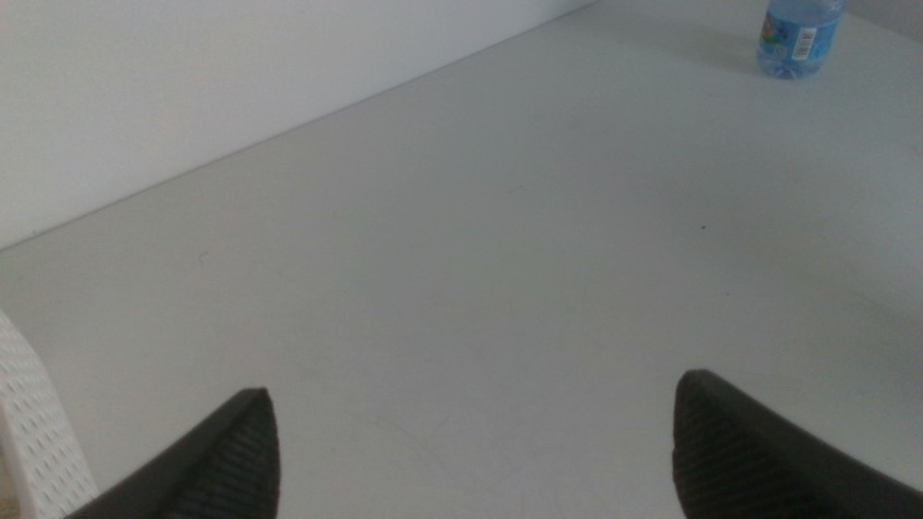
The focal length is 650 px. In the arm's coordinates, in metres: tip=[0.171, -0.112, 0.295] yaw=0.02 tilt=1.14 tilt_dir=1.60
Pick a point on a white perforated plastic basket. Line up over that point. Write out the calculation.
White perforated plastic basket: pixel (43, 454)
Where the gripper would land: below the image
Gap right in the image ≈ -0.249 m
Gap up in the image ≈ 0.122 m
Image right, in the arm's axes = (cos(yaw), sin(yaw)) = (cos(0.02), sin(0.02)) = (1.000, 0.020)
Image up, in the arm's axes = (-sin(yaw), cos(yaw)) = (-0.020, 1.000)
Move = gap right × image right + gap up × image up = -0.249 × (1.000, 0.020) + 0.122 × (-0.020, 1.000) = (-0.251, 0.117) m
Target = tip + move = (0.171, -0.112) + (-0.251, 0.117) = (-0.080, 0.005) m
Length of the move = √((-0.251)² + 0.117²) = 0.277 m
Lined up before the move (within 0.02 m)? 0.277 ≥ 0.02, so no
